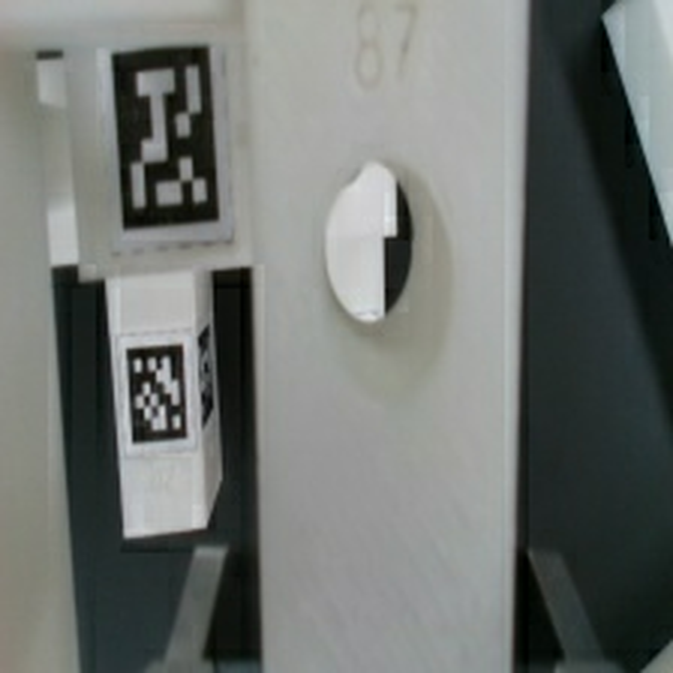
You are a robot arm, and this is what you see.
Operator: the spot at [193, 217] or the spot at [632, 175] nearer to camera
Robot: spot at [193, 217]
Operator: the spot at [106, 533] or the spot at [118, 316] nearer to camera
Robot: spot at [118, 316]
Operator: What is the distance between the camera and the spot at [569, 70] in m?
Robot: 0.191
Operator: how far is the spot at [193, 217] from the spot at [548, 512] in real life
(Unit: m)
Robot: 0.171
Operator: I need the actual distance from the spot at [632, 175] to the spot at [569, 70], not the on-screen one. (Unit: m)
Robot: 0.036
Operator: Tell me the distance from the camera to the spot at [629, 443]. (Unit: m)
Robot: 0.206
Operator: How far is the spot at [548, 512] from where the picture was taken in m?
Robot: 0.208
